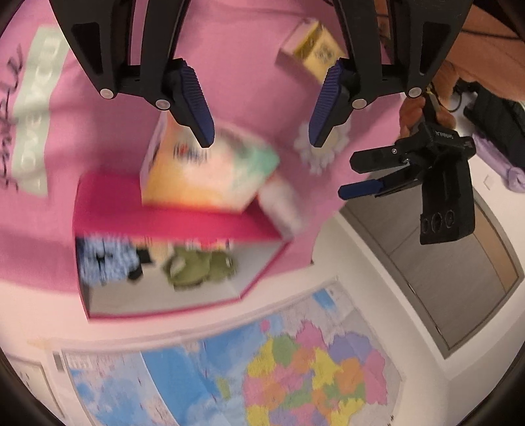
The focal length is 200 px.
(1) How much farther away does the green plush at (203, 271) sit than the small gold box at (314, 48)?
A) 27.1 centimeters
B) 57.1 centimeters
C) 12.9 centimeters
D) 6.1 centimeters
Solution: C
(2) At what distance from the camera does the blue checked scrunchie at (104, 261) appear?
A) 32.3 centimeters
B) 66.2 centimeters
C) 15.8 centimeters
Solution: C
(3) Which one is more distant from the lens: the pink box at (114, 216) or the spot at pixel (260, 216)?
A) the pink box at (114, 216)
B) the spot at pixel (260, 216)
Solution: B
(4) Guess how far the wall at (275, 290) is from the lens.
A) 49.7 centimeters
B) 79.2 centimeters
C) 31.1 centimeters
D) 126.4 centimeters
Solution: A
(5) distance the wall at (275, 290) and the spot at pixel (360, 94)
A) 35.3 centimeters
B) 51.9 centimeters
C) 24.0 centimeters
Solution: B
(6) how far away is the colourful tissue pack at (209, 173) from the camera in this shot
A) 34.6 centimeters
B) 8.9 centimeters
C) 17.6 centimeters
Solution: C
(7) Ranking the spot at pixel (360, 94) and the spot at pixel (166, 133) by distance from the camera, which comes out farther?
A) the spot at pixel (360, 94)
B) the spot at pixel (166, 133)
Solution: B
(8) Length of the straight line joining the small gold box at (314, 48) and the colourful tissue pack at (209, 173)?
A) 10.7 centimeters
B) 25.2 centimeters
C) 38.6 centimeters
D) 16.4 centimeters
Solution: D
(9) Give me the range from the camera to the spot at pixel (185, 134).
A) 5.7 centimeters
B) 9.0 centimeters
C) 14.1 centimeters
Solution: C
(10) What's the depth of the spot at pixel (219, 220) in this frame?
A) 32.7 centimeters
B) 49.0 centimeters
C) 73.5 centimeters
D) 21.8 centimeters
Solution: D
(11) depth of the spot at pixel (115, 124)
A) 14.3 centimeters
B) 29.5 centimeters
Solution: A
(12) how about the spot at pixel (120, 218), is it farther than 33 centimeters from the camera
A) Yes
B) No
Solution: B
